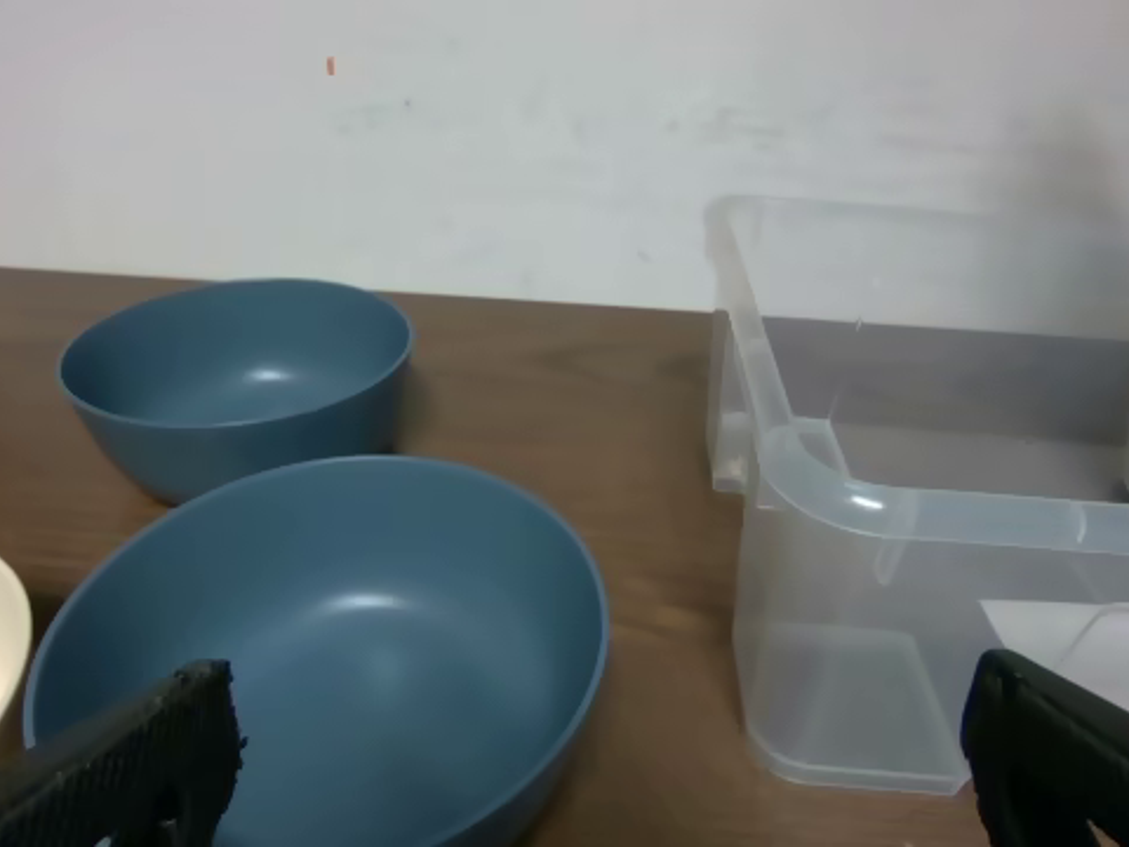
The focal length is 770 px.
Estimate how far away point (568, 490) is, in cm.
40.8
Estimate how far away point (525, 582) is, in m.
0.297
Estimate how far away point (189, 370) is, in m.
0.444
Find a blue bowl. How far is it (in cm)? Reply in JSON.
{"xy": [234, 379], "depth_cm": 46.1}
